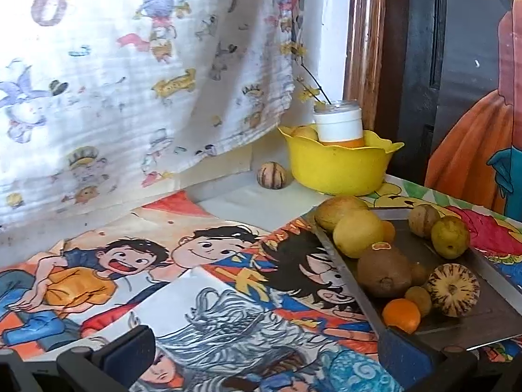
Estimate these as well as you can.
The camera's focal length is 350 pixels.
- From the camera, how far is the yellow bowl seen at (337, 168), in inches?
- about 21.1 inches
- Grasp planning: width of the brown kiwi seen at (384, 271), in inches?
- about 2.1 inches
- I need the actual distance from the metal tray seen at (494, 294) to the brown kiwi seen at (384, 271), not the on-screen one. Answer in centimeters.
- about 15.8 centimeters
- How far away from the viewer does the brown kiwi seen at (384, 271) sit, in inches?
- about 12.1 inches
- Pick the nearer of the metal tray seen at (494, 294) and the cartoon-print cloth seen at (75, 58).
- the cartoon-print cloth
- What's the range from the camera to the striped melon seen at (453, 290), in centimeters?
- about 28.4 centimeters
